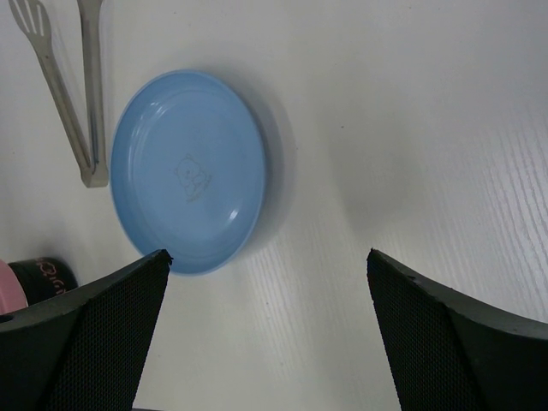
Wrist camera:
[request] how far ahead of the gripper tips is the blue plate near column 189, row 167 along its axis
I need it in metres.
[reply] 0.175 metres from the fingertips.
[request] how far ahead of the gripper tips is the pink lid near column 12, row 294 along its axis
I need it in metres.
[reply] 0.096 metres from the fingertips.
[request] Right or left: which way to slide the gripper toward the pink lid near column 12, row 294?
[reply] That's left.
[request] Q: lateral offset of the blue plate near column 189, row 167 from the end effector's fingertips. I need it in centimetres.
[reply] From here, 8.3 centimetres to the left.
